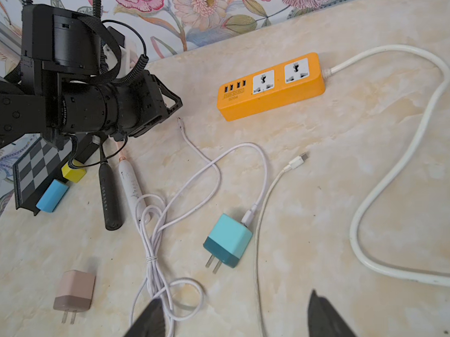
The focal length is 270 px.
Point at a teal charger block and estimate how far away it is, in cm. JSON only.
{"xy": [229, 238], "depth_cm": 31.9}
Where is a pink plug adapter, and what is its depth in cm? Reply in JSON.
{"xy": [77, 284], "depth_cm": 38.6}
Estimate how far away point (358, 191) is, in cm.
30.0
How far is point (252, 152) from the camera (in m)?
0.39
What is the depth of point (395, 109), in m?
0.33
